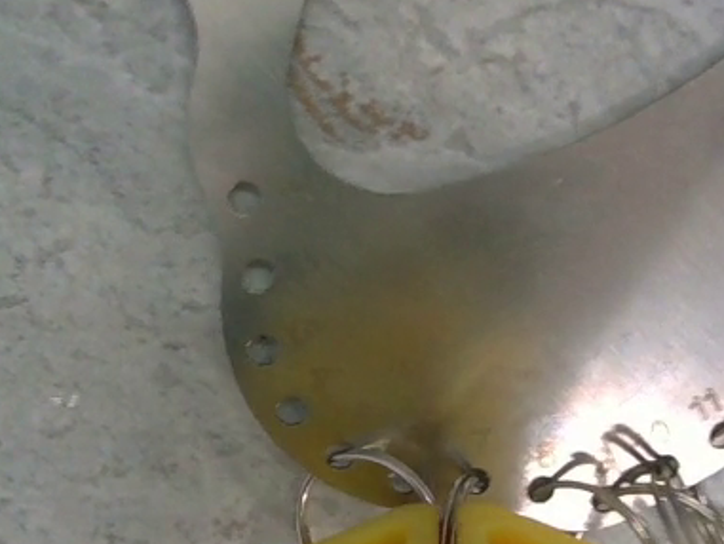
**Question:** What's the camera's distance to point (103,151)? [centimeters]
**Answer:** 9.2 cm

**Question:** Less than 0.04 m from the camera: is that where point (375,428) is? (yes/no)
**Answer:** No

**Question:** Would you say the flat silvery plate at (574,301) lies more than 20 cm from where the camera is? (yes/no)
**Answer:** No

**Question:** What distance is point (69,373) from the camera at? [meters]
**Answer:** 0.099 m

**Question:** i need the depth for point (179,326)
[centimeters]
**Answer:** 9.8 cm

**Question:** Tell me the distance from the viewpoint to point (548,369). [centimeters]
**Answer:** 10.2 cm

